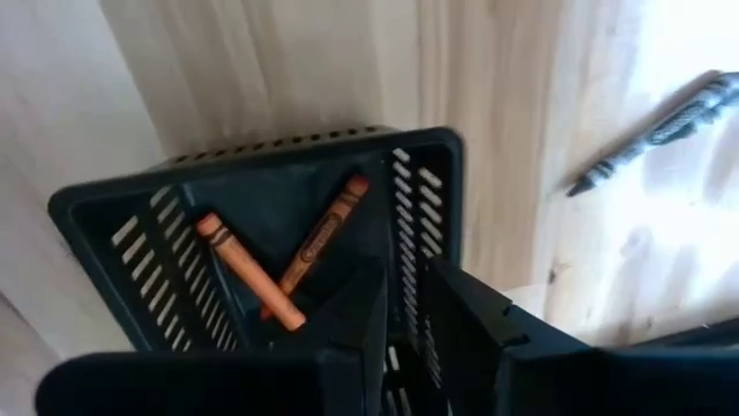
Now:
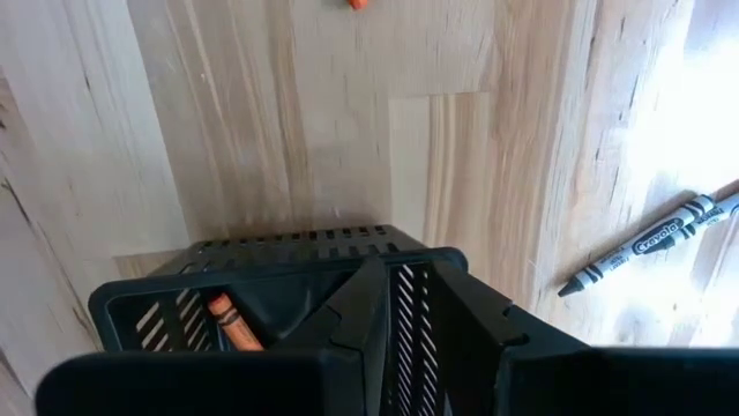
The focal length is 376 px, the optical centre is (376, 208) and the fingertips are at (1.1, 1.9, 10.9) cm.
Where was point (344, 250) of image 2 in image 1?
[331, 141]
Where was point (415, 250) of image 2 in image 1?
[408, 132]
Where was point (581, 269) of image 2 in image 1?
[592, 167]
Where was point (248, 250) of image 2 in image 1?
[226, 156]
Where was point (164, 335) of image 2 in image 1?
[149, 251]
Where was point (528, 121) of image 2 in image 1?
out of view
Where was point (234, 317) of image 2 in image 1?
[226, 236]
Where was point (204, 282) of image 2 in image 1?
[178, 180]
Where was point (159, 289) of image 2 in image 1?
[127, 191]
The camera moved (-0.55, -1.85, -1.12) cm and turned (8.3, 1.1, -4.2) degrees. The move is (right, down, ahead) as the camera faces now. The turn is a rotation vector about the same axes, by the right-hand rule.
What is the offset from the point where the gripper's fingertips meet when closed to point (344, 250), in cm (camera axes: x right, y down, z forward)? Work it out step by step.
Match in image 1: (331, 141)
Lens distortion: small
With the camera's turn undone = (331, 141) rotated by (-8.3, -1.1, 4.2) degrees = (327, 193)
Shift in y = 193 - 250 = -57 px
Pixels from centre = 193 - 208 = -15 px
Depth = (focal length * move down - pixels from centre * move ahead) / shift = (376 * (-1.85) - (-15) * (-1.12)) / (-57) = (-695.6 - 16.8) / (-57) = -712.4 / (-57) = 12.5 cm
Right of the camera = (x - centre x) * depth / focal length = (344 - 376) * 12.5 / 376 = -1.1 cm
Down from the camera = (y - centre y) * depth / focal length = (250 - 208) * 12.5 / 376 = 1.4 cm
From the fingertips = (right, down, depth) - fingertips = (-1.1, 1.4, 12.5) - (1.1, 1.9, 10.9) = (-2.2, -0.5, 1.6) cm
Between the fingers? no
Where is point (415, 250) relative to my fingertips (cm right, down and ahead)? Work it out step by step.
Match in image 1: (408, 132)
Lens distortion: small
With the camera's turn undone = (408, 132) rotated by (-8.3, -1.1, 4.2) degrees = (404, 190)
Shift in y = 190 - 250 = -60 px
Pixels from centre = 190 - 208 = -18 px
Depth = (focal length * move down - pixels from centre * move ahead) / shift = (376 * (-1.85) - (-18) * (-1.12)) / (-60) = (-695.6 - 20.16) / (-60) = -715.76 / (-60) = 11.9 cm
Right of the camera = (x - centre x) * depth / focal length = (415 - 376) * 11.9 / 376 = 1.2 cm
Down from the camera = (y - centre y) * depth / focal length = (250 - 208) * 11.9 / 376 = 1.3 cm
From the fingertips = (right, down, depth) - fingertips = (1.2, 1.3, 11.9) - (1.1, 1.9, 10.9) = (0.1, -0.6, 1.0) cm
Between the fingers? maybe
